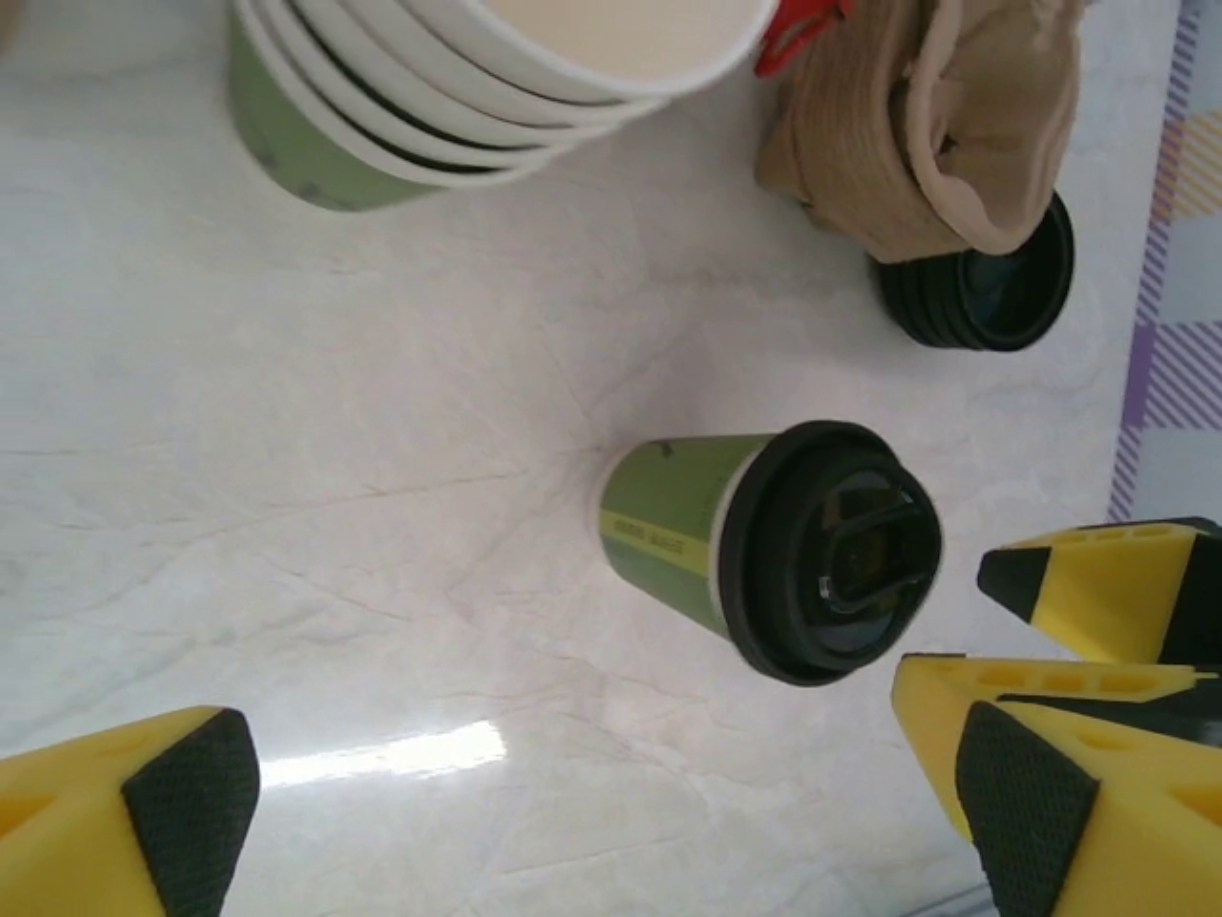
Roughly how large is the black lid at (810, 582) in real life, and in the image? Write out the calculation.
Physical span ≈ 8.5 cm
Endpoints: (766, 673), (881, 442)
Span in pixels = √((881 - 766)² + (673 - 442)²) = 258 px
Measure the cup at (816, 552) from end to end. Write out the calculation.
Physical span ≈ 11.4 cm
Endpoints: (654, 441), (911, 617)
Span in pixels = √((911 - 654)² + (617 - 441)²) = 311 px
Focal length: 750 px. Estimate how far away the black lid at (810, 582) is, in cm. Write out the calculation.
Depth = focal length · physical span / span in pixels = 750 · 8.5 / 258 = 24.7 cm
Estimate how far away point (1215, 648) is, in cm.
22.8
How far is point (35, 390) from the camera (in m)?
0.219
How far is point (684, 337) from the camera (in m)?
0.345
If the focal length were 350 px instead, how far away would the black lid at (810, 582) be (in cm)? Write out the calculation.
Depth = focal length · physical span / span in pixels = 350 · 8.5 / 258 = 11.5 cm
